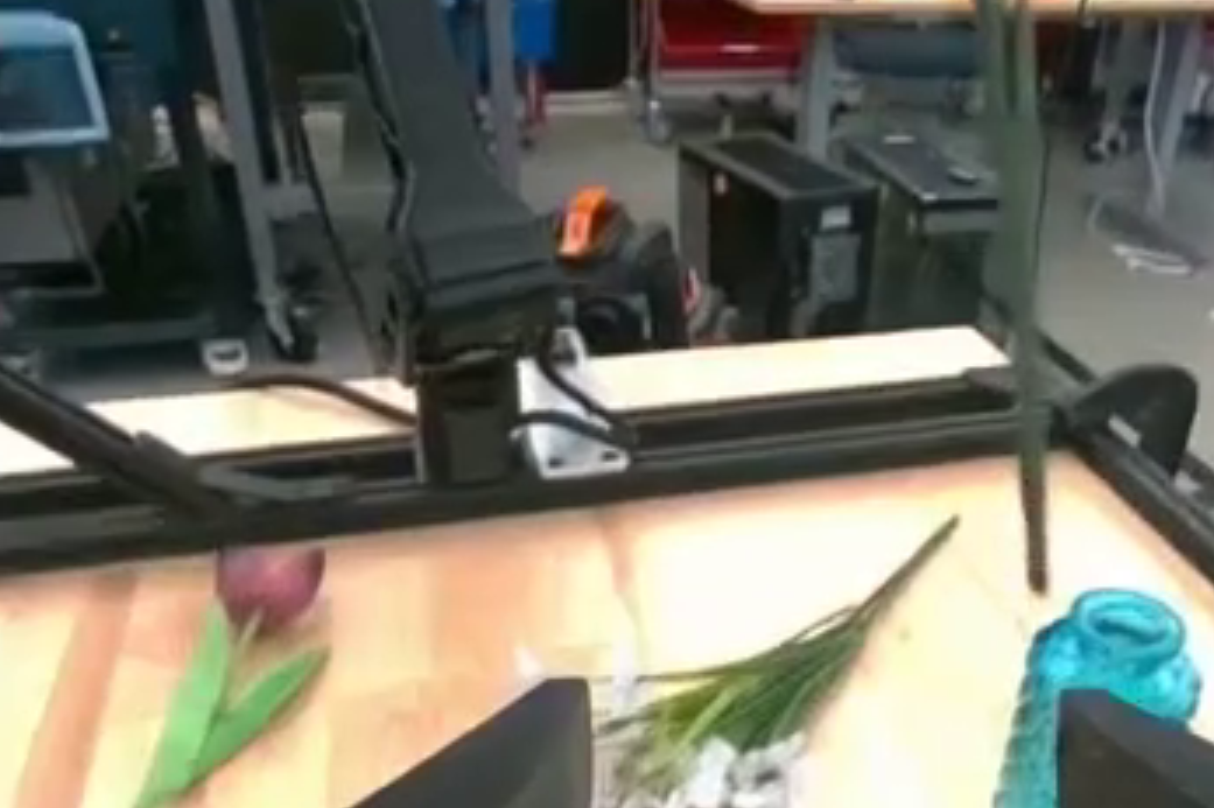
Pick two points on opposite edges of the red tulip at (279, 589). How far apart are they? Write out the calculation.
True size ~ 4.3 cm
Opposite edges: (218, 592), (316, 588)
Size in the image = sqrt((316 - 218)**2 + (592 - 588)**2) = 98 px
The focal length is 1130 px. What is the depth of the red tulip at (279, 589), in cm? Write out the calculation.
Distance from the camera = focal length * true size / size in the image = 1130 * 4.3 / 98 = 49.6 cm
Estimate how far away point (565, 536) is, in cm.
60.6
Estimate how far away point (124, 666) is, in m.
0.51
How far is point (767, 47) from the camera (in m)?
4.12
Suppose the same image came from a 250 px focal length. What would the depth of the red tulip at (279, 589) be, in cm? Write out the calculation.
Distance from the camera = focal length * true size / size in the image = 250 * 4.3 / 98 = 11.0 cm
